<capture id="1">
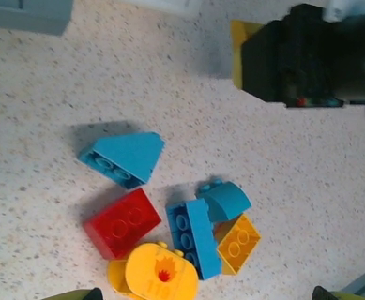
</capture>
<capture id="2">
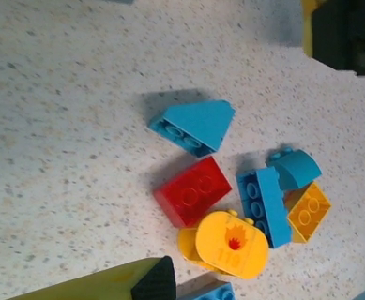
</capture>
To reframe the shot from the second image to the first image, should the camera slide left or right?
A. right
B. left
A
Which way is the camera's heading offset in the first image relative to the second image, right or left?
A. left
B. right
B
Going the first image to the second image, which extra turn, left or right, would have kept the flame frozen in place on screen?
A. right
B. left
A
